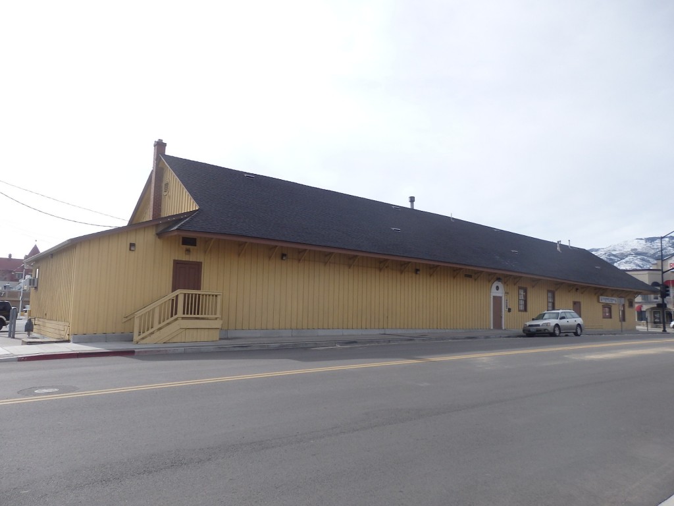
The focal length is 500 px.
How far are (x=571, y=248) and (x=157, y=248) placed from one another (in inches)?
1468

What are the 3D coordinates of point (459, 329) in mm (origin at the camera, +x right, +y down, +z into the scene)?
(6669, 4152, 27562)

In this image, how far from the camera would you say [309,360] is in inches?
495

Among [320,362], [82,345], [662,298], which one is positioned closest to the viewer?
[320,362]

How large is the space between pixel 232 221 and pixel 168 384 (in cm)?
1035

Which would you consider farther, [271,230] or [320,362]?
[271,230]

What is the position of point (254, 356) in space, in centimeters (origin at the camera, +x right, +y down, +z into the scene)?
(-225, 280, 1372)

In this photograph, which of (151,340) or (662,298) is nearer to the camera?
(151,340)

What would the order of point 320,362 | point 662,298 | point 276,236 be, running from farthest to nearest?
1. point 662,298
2. point 276,236
3. point 320,362

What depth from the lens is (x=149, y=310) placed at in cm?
1642

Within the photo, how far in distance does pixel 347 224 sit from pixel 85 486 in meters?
20.0

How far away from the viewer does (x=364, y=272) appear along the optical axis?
75.9 ft

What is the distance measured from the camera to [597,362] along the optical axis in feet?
43.9

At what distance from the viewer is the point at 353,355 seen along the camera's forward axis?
13.8m

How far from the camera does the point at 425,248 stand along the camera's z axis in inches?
1015

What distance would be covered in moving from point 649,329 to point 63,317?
54860 mm

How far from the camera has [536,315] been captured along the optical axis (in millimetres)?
33000

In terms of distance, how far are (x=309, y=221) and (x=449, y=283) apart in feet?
30.9

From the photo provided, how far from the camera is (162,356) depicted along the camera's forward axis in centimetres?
1373

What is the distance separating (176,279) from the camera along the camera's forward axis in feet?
58.9

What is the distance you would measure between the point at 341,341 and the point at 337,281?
4492mm

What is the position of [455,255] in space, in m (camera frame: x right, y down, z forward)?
(6.31, 0.12, 26.80)
